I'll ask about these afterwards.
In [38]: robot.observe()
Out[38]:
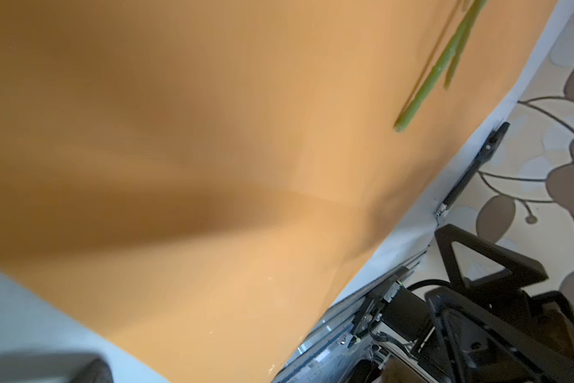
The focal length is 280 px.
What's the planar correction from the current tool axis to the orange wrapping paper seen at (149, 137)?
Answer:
0.9 in left, 2.9 in up
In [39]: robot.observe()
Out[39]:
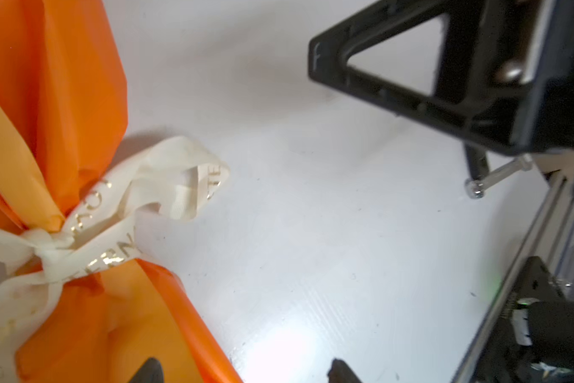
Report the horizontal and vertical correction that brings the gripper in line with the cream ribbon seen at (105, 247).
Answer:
2.7 in left, 0.5 in up
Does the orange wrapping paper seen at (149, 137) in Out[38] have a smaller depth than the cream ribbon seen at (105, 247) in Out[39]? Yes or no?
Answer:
Yes
